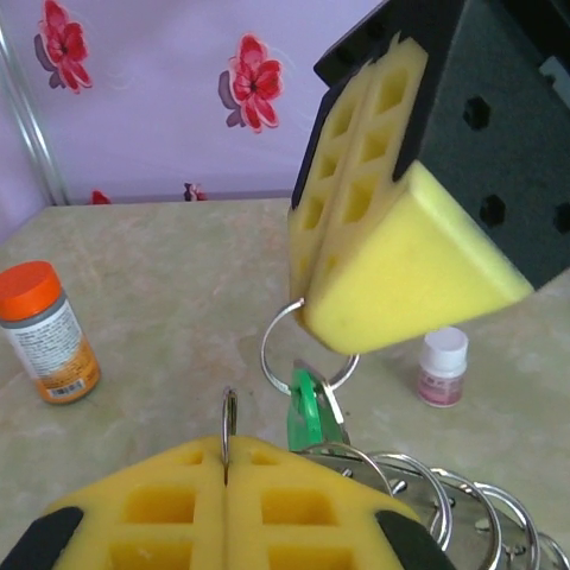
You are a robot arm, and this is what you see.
(1) If this image were projected onto a see-through screen, is the orange-capped bottle at (26, 297) on the right or left for viewers behind the screen?
Solution: right
(2) To bring the orange-capped bottle at (26, 297) to the middle of the view, should the viewport pan left or right?
Solution: left
